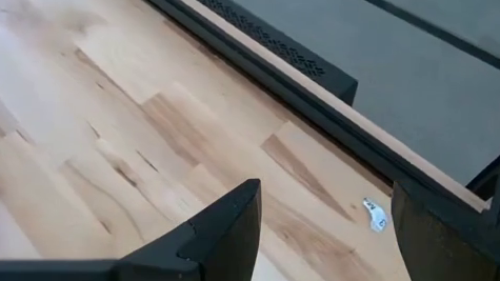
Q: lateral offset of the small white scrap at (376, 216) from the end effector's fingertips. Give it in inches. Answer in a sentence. The TCP must translate sideways to align with the small white scrap at (376, 216), by 2.1 inches right.
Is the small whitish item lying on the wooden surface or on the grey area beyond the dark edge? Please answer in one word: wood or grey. Wood
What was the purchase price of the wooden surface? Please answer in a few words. The photo cannot show that.
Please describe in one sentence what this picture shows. The picture shows a light wooden surface with brown grain markings and a small whitish item on it, bordered by a dark edge with a grey area beyond, and black gripper fingers in the foreground.
